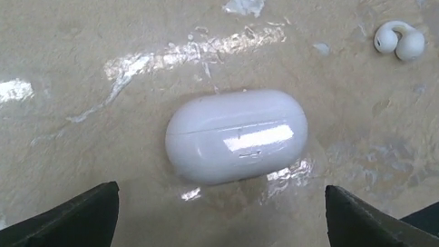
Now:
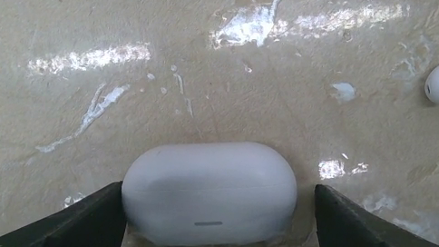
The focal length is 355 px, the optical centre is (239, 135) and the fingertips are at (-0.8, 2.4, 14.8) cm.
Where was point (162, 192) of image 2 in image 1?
[210, 132]
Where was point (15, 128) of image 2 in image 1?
[44, 102]
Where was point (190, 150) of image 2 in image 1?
[224, 97]
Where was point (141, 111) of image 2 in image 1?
[165, 76]
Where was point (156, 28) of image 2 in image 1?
[172, 4]
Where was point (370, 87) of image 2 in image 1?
[338, 45]
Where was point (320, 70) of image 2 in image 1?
[303, 34]
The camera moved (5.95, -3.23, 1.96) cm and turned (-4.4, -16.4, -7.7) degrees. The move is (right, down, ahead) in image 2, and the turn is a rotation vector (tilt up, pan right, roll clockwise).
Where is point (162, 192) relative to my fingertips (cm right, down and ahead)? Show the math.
In image 1: (210, 132)
Lens distortion: small
With the camera's turn undone = (210, 132) rotated by (4.4, 16.4, 7.7) degrees = (315, 107)
Shift in x = 315 - 162 = 153 px
Pixels from centre = 315 - 239 = 76 px
Depth = (focal length * move right - pixels from centre * move ahead) / shift = (355 * 5.95 - 76 * 1.96) / 153 = (2112.25 - 148.96) / 153 = 1963.29 / 153 = 12.8 cm
Right of the camera = (x - centre x) * depth / focal length = (162 - 239) * 12.8 / 355 = -2.8 cm
Down from the camera = (y - centre y) * depth / focal length = (192 - 135) * 12.8 / 355 = 2.1 cm
From the fingertips = (right, down, depth) - fingertips = (-2.8, 2.1, 12.8) - (-0.8, 2.4, 14.8) = (-2.0, -0.3, -2.0) cm
If I closed now, would that point be between the fingertips? maybe
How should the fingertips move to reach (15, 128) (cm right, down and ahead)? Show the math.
In image 1: (44, 102)
Lens distortion: small
With the camera's turn undone = (44, 102) rotated by (4.4, 16.4, 7.7) degrees = (167, 62)
Shift in x = 167 - 15 = 152 px
Pixels from centre = 167 - 239 = -72 px
Depth = (focal length * move right - pixels from centre * move ahead) / shift = (355 * 5.95 - (-72) * 1.96) / 152 = (2112.25 - (-141.12)) / 152 = 2253.37 / 152 = 14.8 cm
Right of the camera ~ -9.5 cm
Down from the camera ~ -0.3 cm
From the fingertips = (right, down, depth) - fingertips = (-9.5, -0.3, 14.8) - (-0.8, 2.4, 14.8) = (-8.7, -2.7, 0.0) cm
If I closed now, would that point be between the fingertips? no
